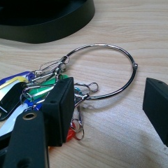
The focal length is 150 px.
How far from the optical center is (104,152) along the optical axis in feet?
0.374

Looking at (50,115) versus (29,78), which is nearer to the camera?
(50,115)

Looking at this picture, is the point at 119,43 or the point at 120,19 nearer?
the point at 119,43

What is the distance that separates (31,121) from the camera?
67 mm

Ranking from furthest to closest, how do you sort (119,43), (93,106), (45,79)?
(119,43) → (45,79) → (93,106)

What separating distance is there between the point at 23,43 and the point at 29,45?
0.016m

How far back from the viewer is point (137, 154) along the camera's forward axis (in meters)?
0.107

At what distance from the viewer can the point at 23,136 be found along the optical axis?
5.9 centimetres

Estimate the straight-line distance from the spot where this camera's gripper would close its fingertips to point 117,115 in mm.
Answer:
29

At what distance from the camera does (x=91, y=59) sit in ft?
0.607

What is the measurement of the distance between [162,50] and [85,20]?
0.414 feet

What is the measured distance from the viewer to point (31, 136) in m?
0.058

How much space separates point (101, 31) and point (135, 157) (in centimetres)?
17.2

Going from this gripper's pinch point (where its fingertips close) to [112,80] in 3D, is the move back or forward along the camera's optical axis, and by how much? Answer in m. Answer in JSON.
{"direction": "forward", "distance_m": 0.044}

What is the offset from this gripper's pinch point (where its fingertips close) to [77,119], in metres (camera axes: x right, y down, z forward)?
(-0.024, 0.020, 0.015)

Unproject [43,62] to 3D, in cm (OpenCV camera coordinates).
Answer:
(-5.3, -2.8, 20.5)

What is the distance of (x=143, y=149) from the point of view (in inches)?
4.25

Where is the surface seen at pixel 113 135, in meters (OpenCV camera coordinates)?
(0.024, 0.041, 0.120)

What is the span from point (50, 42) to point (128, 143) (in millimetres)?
182

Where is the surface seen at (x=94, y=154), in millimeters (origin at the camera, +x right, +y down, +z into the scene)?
(8, 54, 115)

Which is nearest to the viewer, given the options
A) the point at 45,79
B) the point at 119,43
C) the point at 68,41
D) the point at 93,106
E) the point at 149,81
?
the point at 149,81

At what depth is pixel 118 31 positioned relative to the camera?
209 millimetres

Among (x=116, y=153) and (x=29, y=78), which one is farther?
(x=29, y=78)

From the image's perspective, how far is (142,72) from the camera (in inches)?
6.04

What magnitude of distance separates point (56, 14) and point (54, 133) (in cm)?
26.4

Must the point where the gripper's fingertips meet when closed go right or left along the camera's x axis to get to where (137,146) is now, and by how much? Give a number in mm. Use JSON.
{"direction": "right", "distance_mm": 22}

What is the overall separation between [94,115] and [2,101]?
0.326ft
